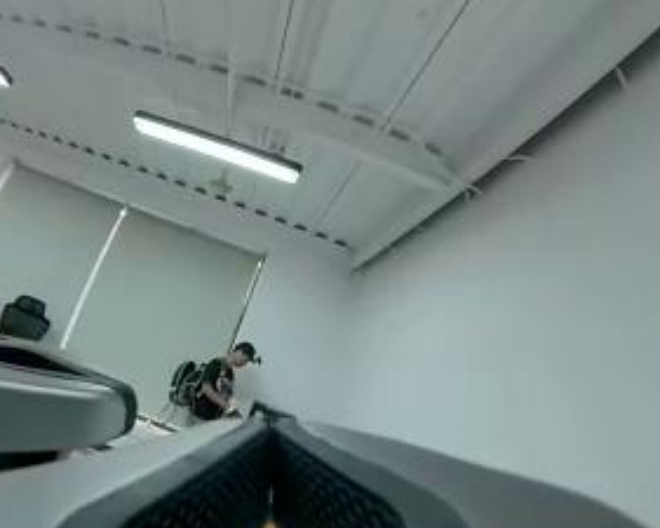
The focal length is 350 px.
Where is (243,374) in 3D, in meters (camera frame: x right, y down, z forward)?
(-0.886, 1.159, 3.524)

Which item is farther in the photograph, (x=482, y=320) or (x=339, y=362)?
(x=339, y=362)

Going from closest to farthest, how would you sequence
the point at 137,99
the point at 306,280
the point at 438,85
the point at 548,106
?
the point at 548,106
the point at 438,85
the point at 137,99
the point at 306,280

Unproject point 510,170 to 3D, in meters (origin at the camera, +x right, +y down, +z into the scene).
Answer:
(1.106, -0.560, 2.042)

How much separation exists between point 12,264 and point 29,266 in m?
0.23

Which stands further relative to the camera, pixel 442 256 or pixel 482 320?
pixel 442 256

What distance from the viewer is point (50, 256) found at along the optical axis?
332.3 cm

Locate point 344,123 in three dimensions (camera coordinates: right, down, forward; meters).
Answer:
(0.105, -0.917, 2.227)

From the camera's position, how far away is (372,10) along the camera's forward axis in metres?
1.51

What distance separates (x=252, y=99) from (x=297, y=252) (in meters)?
2.12

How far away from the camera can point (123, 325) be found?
11.298 ft

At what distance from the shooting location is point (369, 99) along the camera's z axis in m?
2.06

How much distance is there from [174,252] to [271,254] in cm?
110.5

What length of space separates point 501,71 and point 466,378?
5.258 feet

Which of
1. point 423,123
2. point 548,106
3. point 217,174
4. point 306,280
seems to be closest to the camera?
point 548,106

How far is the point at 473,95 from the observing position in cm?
183.8

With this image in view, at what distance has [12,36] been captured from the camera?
1701 mm

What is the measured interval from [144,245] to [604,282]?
4.01 metres

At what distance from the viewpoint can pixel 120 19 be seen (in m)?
1.72

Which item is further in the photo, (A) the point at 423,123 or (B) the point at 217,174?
(B) the point at 217,174

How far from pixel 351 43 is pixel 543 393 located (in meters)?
1.88

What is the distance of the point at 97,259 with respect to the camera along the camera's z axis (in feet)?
11.43

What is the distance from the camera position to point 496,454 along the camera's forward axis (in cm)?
137.2
